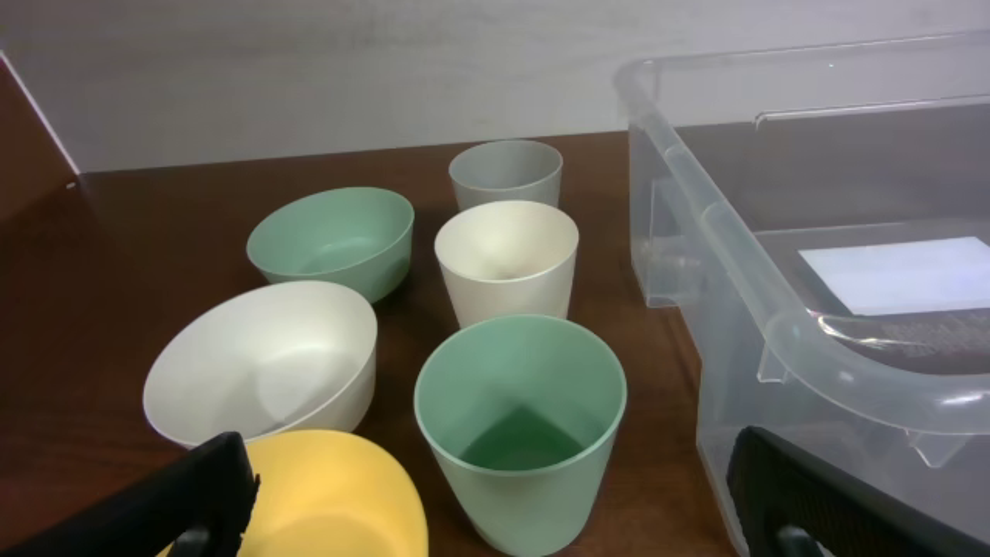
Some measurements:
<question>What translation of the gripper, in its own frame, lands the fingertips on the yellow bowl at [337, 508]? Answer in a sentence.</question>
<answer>You'd move 7.3 centimetres left, 12.6 centimetres down and 9.1 centimetres forward.</answer>
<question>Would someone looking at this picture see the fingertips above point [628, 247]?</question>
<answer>Nope.</answer>
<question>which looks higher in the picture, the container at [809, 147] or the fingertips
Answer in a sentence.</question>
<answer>In the picture, the container at [809, 147] appears higher than the fingertips.</answer>
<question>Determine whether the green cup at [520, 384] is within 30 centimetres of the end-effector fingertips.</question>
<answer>Yep</answer>
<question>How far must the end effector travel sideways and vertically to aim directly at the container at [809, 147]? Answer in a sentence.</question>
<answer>Slide 21.2 centimetres right and 0.4 centimetres up.</answer>
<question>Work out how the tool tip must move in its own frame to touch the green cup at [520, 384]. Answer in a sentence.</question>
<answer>The TCP reaches the green cup at [520, 384] after a tool-frame translation of 1.1 centimetres right, 7.4 centimetres down and 11.7 centimetres forward.</answer>
